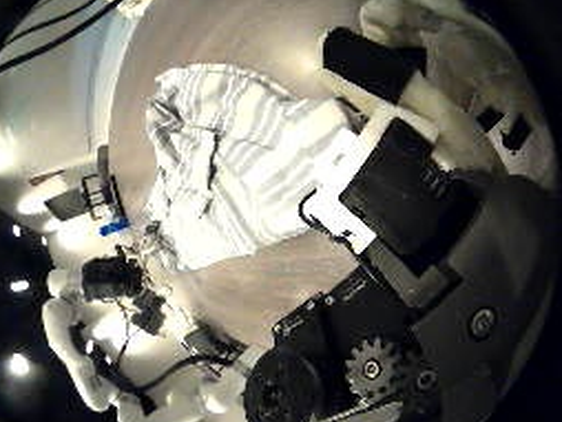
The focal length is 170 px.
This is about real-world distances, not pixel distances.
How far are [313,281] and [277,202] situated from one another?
0.419 ft

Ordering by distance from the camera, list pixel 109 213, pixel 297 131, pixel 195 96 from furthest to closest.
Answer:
1. pixel 109 213
2. pixel 195 96
3. pixel 297 131

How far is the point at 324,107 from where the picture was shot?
0.371ft

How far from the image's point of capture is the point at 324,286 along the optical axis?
21.8 cm

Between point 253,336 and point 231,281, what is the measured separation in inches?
7.97

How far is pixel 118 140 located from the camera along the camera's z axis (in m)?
0.57

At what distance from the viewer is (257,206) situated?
206 mm

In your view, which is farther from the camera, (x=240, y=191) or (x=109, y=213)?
(x=109, y=213)

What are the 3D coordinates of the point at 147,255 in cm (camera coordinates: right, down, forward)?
(-32.8, 11.1, 32.6)

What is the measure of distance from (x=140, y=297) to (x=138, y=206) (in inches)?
20.10

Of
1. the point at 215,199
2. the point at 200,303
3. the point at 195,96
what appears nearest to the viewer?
the point at 195,96

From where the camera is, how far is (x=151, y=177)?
1.354ft

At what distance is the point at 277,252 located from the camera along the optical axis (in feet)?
0.79

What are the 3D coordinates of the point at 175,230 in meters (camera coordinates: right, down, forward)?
(-0.266, 0.051, 0.374)

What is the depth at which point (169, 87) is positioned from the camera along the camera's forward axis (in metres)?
0.17

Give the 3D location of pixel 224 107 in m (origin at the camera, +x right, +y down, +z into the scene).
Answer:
(-0.065, -0.127, 0.176)

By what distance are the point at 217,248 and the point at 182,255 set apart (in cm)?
18.2

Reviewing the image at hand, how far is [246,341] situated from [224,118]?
57.7 centimetres

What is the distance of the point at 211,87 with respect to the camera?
0.533 feet

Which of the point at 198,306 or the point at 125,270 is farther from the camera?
the point at 198,306

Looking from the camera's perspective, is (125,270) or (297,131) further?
(125,270)

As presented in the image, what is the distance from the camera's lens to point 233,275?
1.072ft

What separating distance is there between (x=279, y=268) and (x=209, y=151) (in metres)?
0.20
